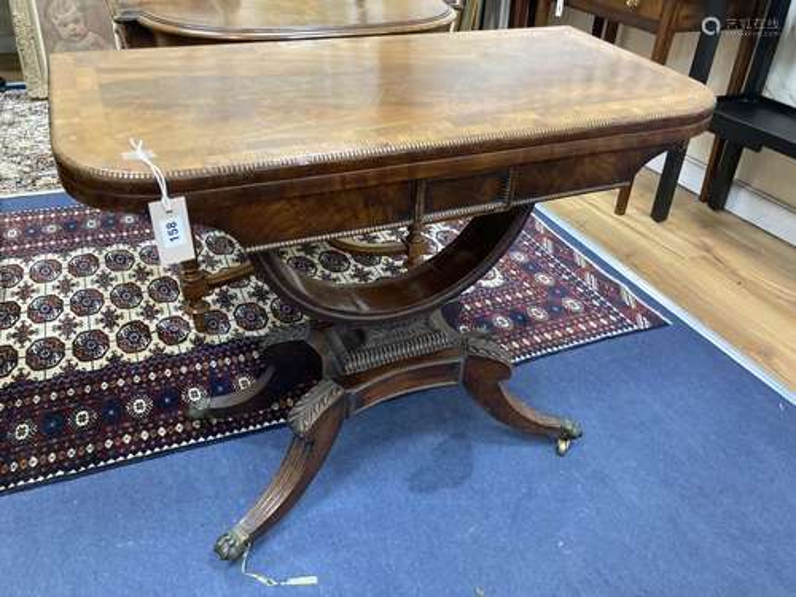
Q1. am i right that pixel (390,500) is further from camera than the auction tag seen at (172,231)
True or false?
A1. True

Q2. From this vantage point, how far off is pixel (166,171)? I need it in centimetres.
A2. 122.0

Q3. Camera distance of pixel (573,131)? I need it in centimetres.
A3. 138.2

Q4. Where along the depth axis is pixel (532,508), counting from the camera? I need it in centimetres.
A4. 167.1

